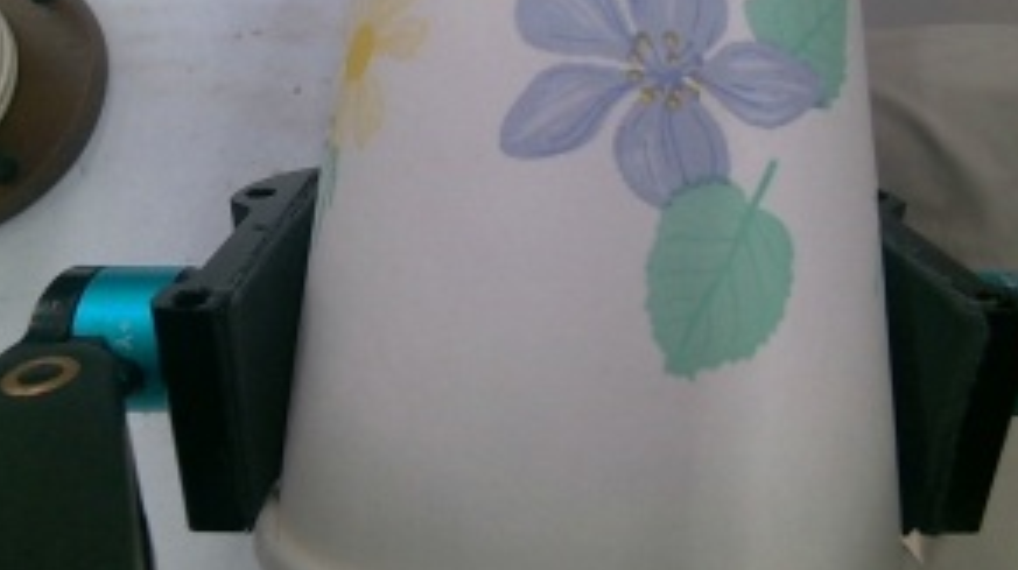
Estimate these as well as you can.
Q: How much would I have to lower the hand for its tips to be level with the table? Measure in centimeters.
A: I'd estimate 11.7 centimeters.
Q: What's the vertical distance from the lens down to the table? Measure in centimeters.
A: It's 22.6 centimeters up.
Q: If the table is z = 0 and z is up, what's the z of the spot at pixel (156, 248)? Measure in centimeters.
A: It's 0.0 centimeters up.
